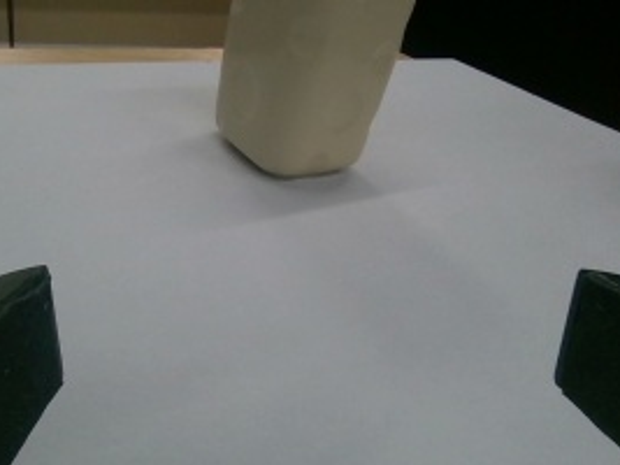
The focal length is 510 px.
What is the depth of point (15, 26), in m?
1.39
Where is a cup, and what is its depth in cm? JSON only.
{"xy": [303, 82], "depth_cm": 26.7}
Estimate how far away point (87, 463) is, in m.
0.15
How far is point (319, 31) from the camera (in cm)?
25.1
